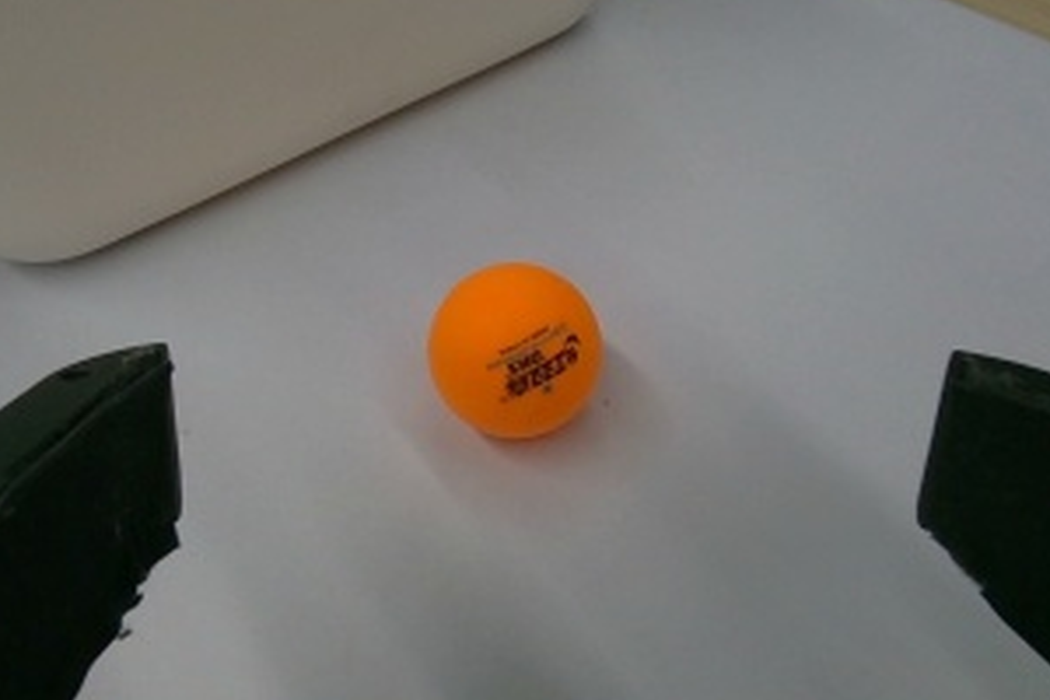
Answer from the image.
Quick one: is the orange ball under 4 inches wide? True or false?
true
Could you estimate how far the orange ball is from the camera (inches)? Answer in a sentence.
Looking through the camera, the orange ball is about 6.2 inches away.
